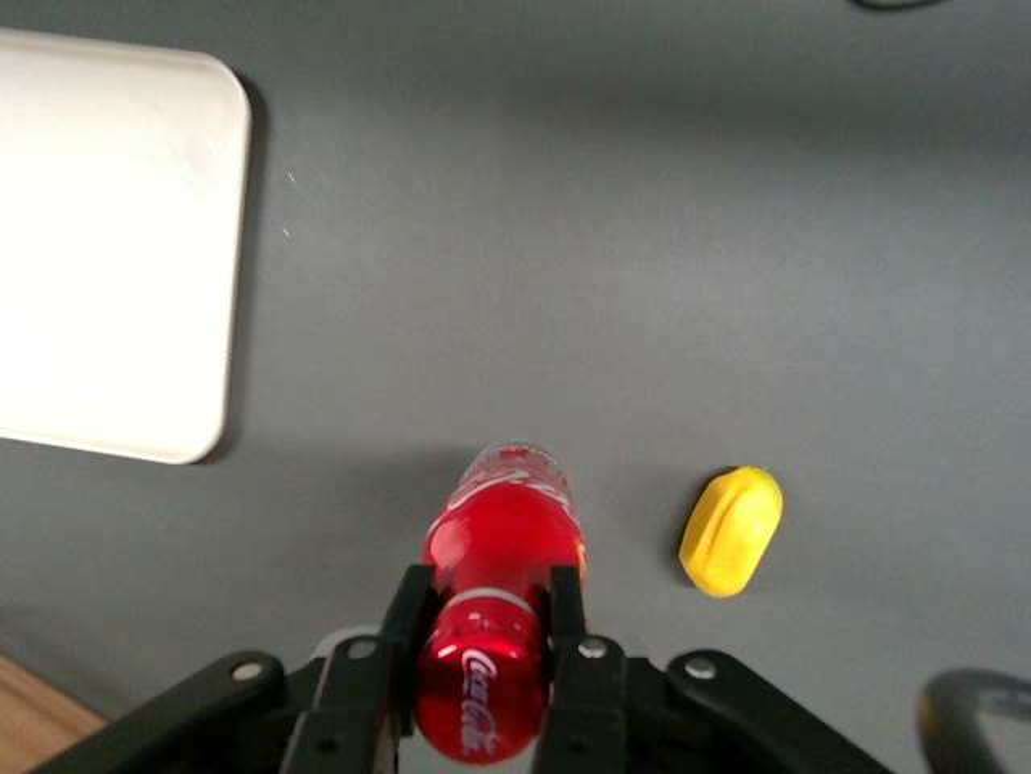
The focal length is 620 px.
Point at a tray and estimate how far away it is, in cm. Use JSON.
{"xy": [115, 244], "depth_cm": 41.4}
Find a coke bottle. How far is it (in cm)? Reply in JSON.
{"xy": [492, 621], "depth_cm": 12.0}
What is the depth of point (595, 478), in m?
0.41
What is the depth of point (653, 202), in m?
0.39
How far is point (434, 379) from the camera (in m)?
0.41
